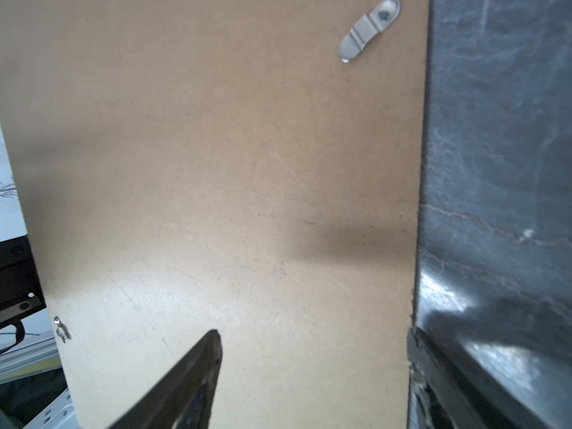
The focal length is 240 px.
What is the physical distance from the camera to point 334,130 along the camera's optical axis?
9.8 cm

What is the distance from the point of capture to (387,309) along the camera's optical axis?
4.01 inches

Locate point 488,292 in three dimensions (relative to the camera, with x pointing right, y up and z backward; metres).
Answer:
(0.065, -0.023, -0.071)

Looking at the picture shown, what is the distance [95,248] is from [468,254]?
0.28m

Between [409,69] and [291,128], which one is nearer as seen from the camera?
[409,69]

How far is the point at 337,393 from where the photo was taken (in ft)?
0.42

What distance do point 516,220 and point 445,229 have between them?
2.0 cm

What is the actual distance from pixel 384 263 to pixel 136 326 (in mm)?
223

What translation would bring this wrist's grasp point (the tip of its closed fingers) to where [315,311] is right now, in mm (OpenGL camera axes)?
(6, 1, -28)

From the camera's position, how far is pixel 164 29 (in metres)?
0.14

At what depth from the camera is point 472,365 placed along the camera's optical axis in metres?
0.08

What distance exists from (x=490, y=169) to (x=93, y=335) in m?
0.36

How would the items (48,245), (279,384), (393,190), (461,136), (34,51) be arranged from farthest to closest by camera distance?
(48,245), (34,51), (279,384), (393,190), (461,136)

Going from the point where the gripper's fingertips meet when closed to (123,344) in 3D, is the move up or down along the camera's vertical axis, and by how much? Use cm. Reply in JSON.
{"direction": "down", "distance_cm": 6.5}

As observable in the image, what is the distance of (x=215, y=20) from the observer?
119 millimetres

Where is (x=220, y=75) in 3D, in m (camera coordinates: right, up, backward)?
(-0.032, 0.066, -0.124)

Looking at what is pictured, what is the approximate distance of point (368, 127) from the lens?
0.09m

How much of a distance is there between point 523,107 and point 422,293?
6.7cm

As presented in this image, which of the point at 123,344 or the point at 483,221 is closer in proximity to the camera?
the point at 483,221

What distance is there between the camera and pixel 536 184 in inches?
2.25

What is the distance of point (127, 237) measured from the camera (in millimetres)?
203

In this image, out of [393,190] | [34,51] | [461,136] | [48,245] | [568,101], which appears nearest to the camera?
[568,101]

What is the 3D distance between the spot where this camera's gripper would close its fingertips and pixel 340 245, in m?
0.04

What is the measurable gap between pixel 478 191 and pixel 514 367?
52 millimetres

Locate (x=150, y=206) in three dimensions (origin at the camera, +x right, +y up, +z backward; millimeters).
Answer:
(-92, 6, -180)

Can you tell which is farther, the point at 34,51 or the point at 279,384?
the point at 34,51

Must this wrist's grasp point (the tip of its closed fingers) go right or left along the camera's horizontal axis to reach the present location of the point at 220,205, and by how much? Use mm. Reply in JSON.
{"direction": "left", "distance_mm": 46}
